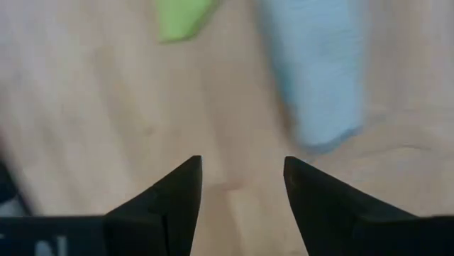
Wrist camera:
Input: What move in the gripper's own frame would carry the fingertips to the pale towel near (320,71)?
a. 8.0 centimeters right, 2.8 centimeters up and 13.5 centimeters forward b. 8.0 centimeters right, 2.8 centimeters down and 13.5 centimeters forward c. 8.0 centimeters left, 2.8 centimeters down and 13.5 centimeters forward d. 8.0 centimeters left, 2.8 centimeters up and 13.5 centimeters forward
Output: a
